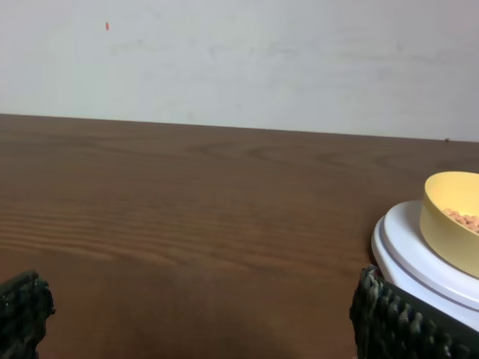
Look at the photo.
The Euclidean distance from the gripper fingertips to the scale at (x=426, y=263) is 271 mm.
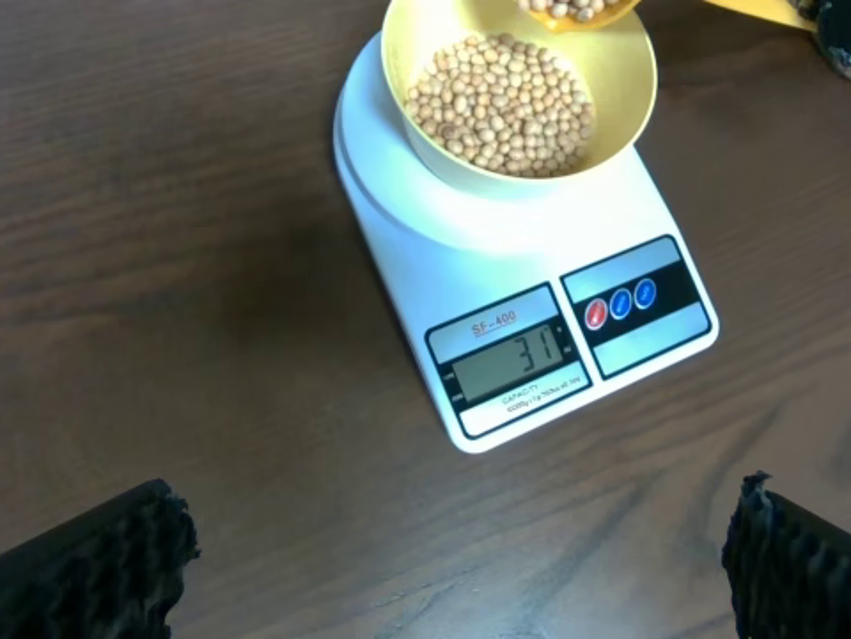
The Euclidean distance from the gripper fingertips to the scale at (x=426, y=220) is 193 mm.
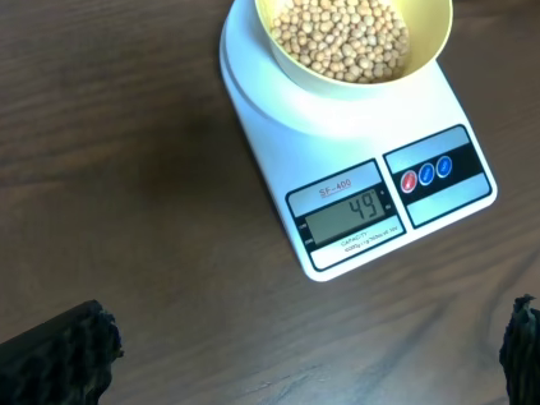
The Euclidean distance from the gripper fingertips to the scale at (x=453, y=196) is 218 mm.
